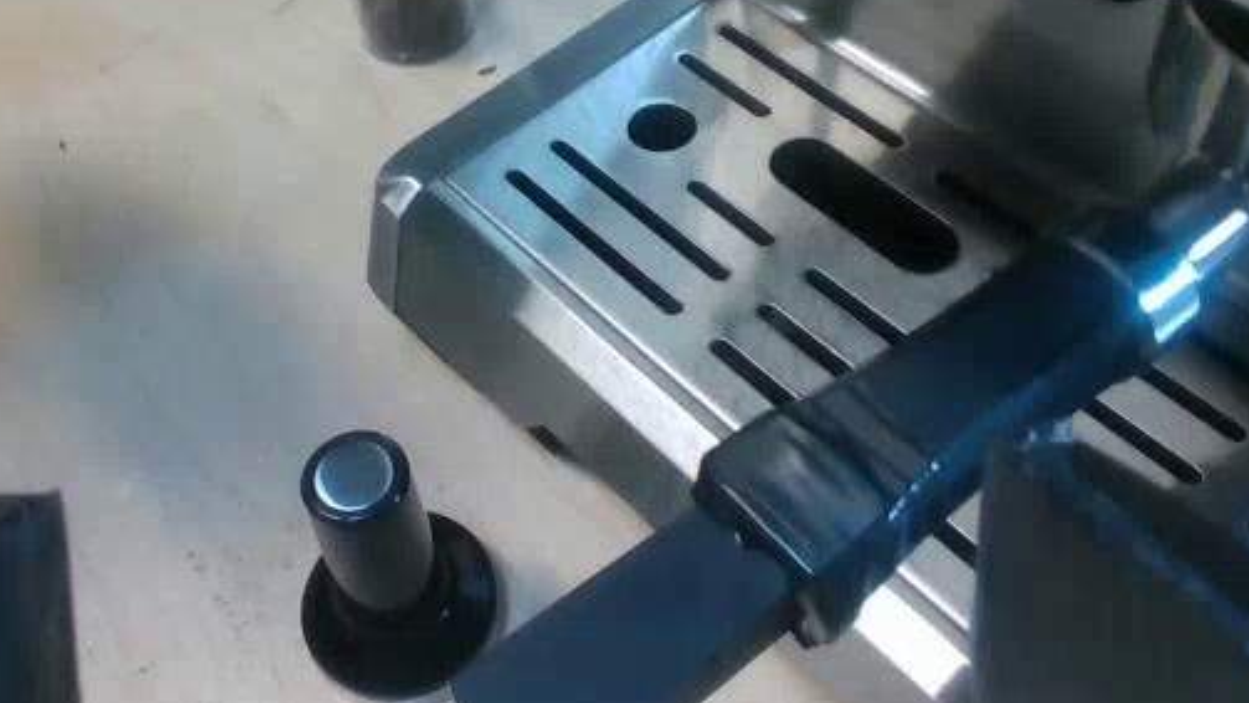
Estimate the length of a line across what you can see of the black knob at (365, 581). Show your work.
Real size ≈ 4.5 cm
Edge pixels: (303, 633), (445, 516)
Apparent size = √((445 − 303)² + (633 − 516)²) = 184 px
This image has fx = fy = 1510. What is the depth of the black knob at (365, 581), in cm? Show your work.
Depth = focal length × real size / apparent size = 1510 × 4.5 / 184 = 36.9 cm
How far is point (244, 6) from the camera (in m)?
0.556
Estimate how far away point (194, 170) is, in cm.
50.4
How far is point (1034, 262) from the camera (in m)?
0.237
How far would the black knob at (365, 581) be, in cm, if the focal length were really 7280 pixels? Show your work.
Depth = focal length × real size / apparent size = 7280 × 4.5 / 184 = 178.0 cm
